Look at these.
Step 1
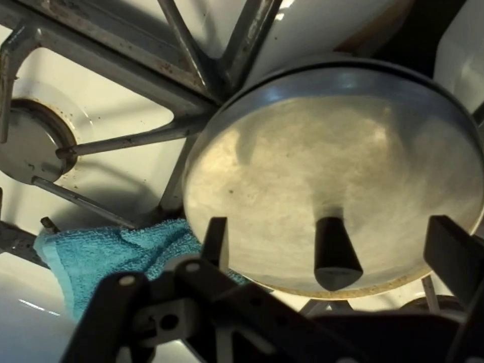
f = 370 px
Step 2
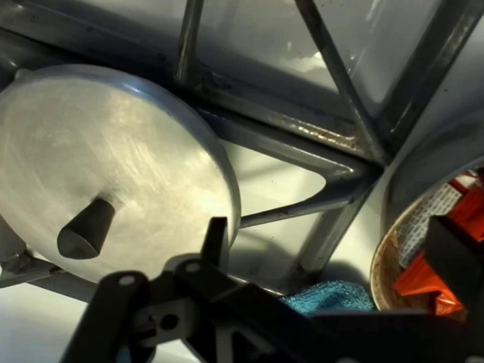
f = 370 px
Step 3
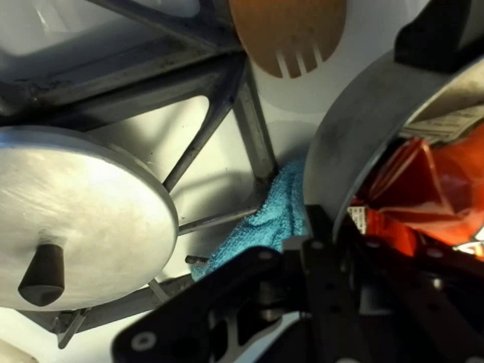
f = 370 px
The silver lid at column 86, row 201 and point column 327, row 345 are 7.2 in apart.
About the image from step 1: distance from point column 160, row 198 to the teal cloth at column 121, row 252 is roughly 2.4 in
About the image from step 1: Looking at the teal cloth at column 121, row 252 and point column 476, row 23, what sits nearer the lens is point column 476, row 23.
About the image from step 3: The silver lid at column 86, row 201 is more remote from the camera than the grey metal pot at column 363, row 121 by 3.1 in.
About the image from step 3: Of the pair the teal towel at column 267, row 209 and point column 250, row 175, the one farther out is point column 250, row 175.
